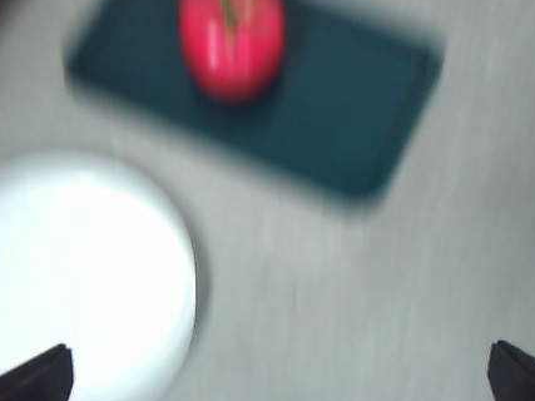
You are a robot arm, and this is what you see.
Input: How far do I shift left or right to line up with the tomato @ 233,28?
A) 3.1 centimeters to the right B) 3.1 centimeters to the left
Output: B
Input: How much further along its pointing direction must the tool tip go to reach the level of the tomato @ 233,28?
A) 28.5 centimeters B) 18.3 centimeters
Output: A
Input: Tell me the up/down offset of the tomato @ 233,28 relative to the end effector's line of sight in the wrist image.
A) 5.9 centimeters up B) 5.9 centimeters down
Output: A
